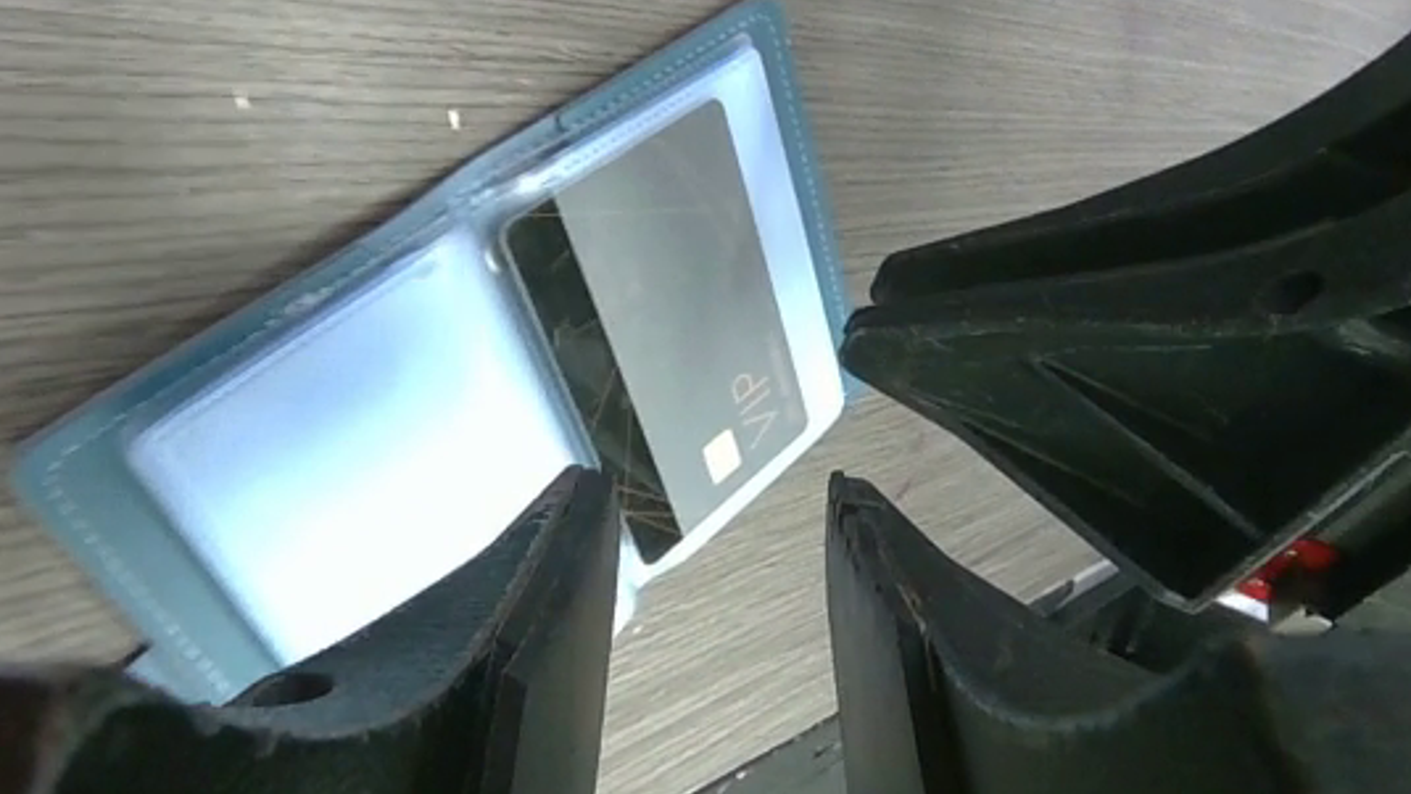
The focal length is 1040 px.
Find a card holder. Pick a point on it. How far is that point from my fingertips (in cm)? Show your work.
Where the fingertips would meet: at (717, 499), depth ~ 14.9 cm
Card holder: at (613, 294), depth ~ 19.6 cm
Ahead = object depth - fingertip depth = 19.6 - 14.9 = 4.7 cm
Right of the fingertips ~ -2.1 cm
Down from the fingertips ~ -3.3 cm
Distance = sqrt(ahead**2 + right**2 + down**2) = sqrt(4.7**2 + (-2.1)**2 + (-3.3)**2) = 6.1 cm
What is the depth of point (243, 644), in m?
0.17
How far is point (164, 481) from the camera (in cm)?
14.3
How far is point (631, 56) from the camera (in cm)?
19.5
